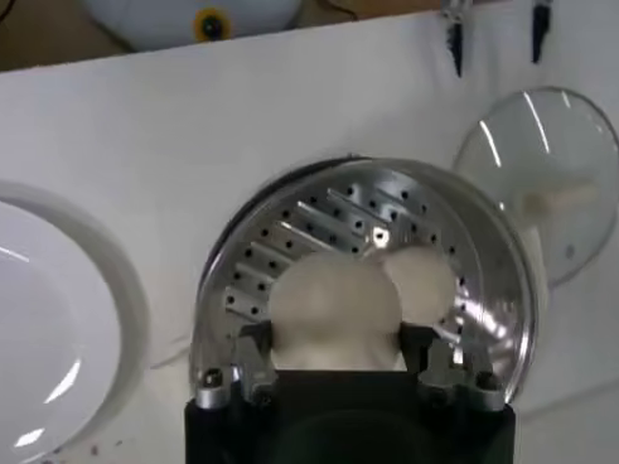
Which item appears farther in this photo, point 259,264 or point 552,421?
point 552,421

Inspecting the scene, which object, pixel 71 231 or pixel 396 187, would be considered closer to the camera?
pixel 396 187

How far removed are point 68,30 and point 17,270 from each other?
796 mm

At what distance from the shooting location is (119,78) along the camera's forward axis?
0.457m

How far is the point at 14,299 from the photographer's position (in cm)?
46.8

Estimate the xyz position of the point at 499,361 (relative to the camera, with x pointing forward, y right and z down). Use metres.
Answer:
(0.386, 0.180, 0.122)

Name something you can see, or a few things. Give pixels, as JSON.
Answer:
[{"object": "steamed baozi", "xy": [334, 307]}]

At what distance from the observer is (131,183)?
0.477 metres

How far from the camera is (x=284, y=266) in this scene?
37.8cm

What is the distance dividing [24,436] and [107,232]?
265mm

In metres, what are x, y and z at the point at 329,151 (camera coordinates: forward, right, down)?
(0.516, 0.025, -0.100)

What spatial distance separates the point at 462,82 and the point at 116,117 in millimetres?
427

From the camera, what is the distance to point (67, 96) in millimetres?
450

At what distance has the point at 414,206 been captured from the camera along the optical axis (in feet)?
1.293

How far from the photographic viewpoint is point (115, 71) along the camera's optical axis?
0.455m

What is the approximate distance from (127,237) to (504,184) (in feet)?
1.639

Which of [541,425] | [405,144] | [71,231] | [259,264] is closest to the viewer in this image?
[259,264]

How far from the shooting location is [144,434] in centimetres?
52.7
